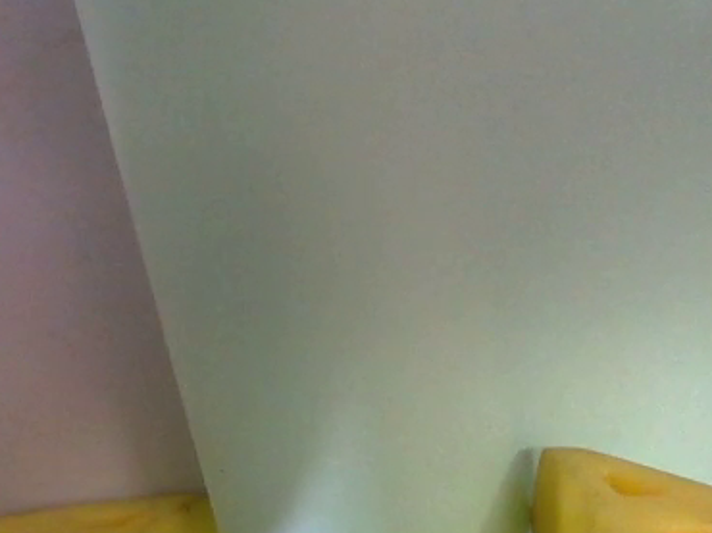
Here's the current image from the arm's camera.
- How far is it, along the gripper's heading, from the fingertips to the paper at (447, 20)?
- Still 0.5 cm.
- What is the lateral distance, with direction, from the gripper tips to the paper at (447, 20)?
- 1.0 cm right or so.
